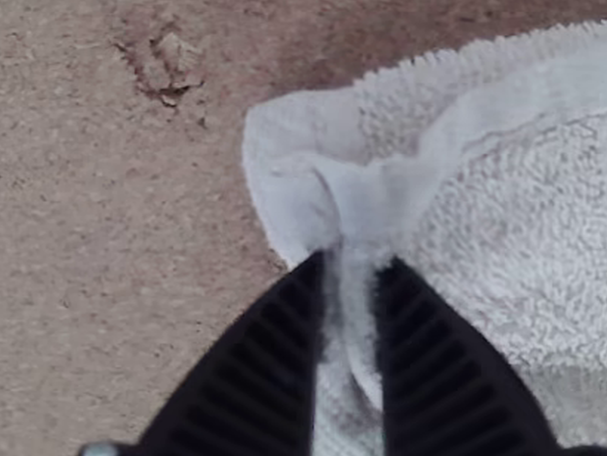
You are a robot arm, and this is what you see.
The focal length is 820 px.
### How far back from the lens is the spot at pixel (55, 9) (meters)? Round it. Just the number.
0.13

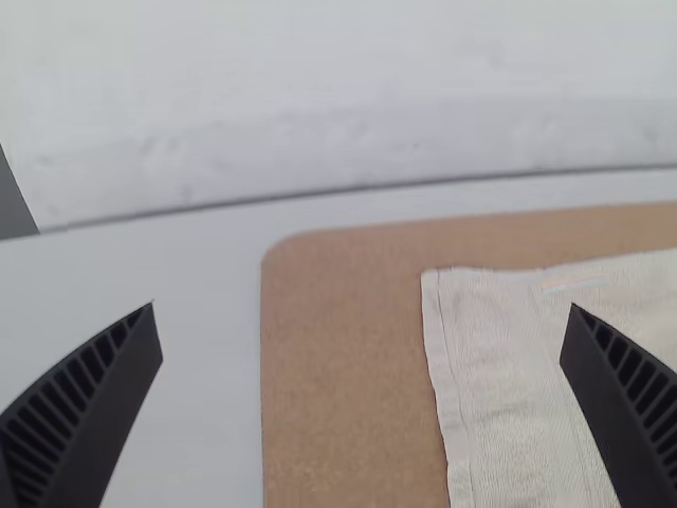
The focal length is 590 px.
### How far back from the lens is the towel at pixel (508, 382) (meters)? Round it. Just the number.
0.36

